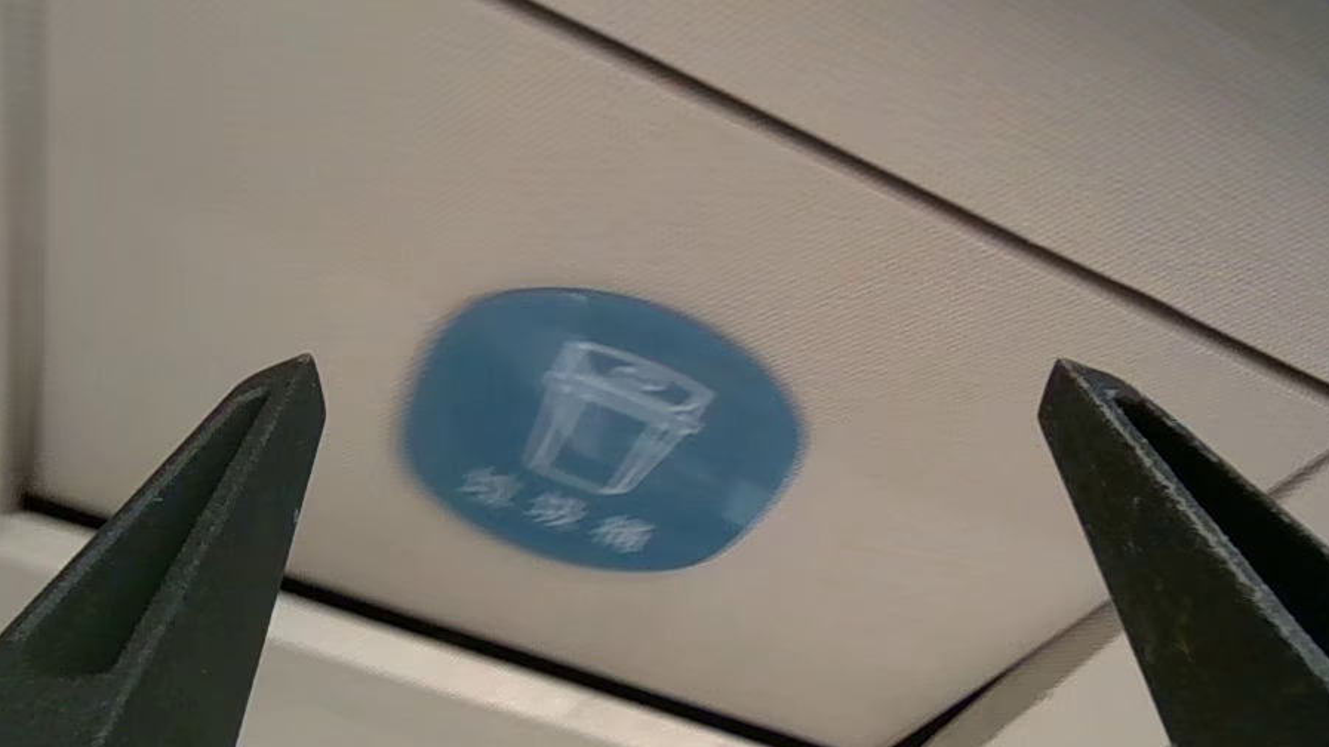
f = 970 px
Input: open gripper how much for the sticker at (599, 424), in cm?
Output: 9.2 cm
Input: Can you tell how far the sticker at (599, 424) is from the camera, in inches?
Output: 8.8 in
